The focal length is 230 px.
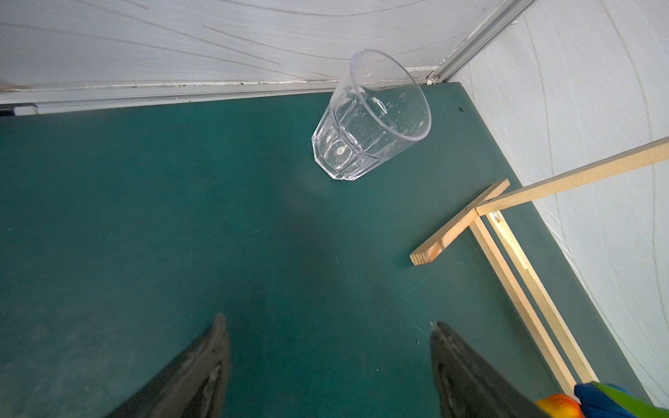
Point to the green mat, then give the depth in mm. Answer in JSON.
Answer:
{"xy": [145, 217], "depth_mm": 154}

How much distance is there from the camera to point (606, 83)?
0.375 metres

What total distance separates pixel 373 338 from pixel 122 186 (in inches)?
8.50

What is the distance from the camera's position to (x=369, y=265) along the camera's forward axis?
22.4 centimetres

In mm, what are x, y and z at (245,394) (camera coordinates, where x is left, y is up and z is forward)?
(53, -113, 147)

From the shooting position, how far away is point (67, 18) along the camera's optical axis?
0.517 feet

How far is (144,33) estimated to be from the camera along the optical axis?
0.187 metres

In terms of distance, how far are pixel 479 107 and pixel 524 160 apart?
5.38 inches

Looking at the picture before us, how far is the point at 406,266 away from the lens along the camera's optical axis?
24.6 cm

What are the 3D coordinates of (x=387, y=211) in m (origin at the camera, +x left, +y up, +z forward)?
(-0.063, -0.010, 0.260)

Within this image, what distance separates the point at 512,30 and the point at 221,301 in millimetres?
621

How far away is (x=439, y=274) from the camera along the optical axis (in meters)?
0.265

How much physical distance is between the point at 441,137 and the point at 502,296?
23.1 centimetres

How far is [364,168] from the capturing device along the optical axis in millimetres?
218

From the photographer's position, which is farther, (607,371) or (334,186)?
(607,371)

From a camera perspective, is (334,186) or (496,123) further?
(496,123)

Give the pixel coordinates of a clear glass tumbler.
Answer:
[373,119]

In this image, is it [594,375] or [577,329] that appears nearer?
[594,375]

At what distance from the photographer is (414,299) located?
0.773 feet
